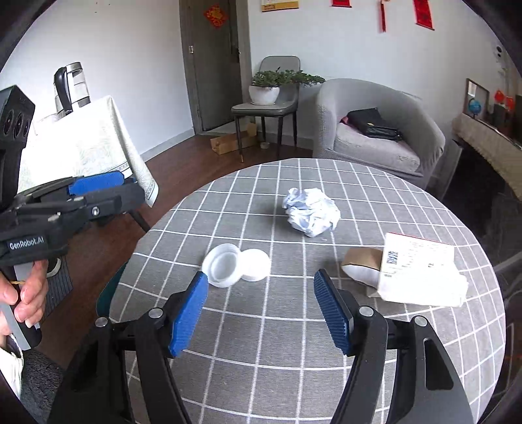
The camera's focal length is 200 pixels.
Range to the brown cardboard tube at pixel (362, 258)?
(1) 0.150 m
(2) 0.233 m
1
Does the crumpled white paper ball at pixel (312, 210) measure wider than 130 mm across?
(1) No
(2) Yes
1
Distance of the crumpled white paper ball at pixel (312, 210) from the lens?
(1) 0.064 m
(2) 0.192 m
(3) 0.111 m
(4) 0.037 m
2
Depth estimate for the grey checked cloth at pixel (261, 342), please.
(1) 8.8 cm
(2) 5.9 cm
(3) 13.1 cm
3
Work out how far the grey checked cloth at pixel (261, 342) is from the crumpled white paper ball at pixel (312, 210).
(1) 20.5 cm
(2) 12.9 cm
2
